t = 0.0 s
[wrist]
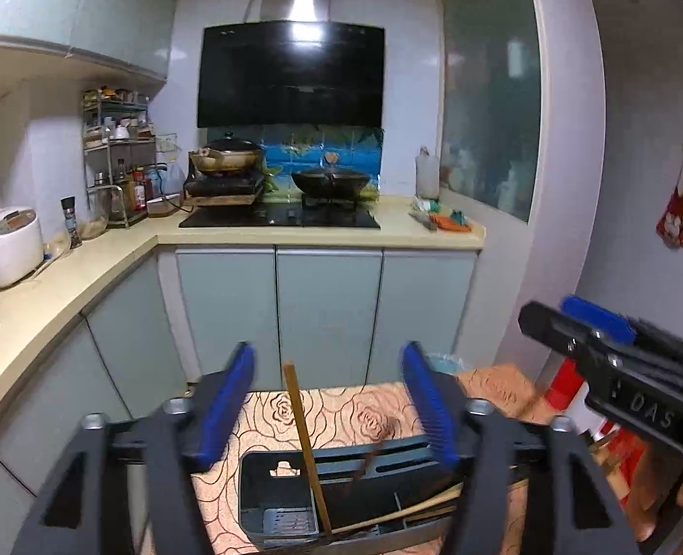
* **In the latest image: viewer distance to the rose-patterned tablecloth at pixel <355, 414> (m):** 0.446
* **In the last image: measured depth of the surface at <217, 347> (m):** 1.122
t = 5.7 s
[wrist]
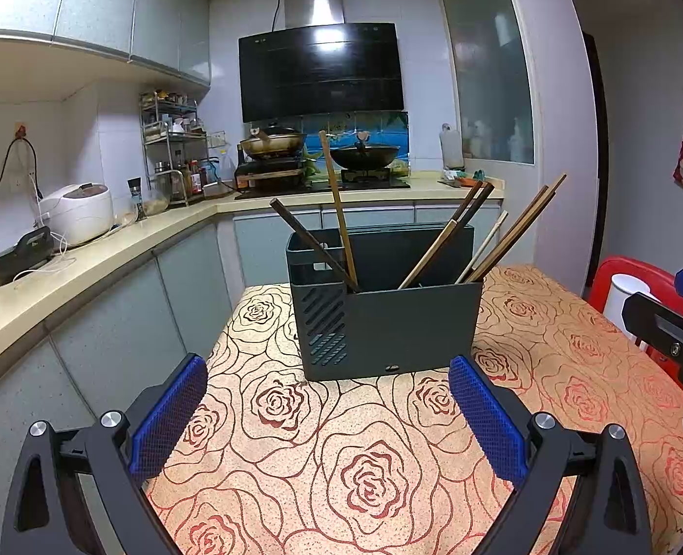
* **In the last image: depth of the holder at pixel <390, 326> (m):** 0.315
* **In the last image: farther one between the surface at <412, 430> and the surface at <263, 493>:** surface at <412, 430>
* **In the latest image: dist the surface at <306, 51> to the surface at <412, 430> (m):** 1.641
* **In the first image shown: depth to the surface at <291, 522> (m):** 0.253
